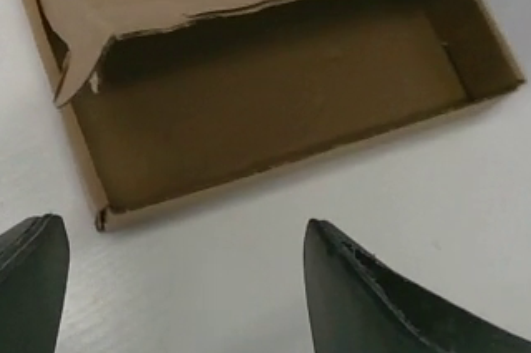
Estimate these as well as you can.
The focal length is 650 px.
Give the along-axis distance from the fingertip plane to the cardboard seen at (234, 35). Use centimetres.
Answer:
16.0
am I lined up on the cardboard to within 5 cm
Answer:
no
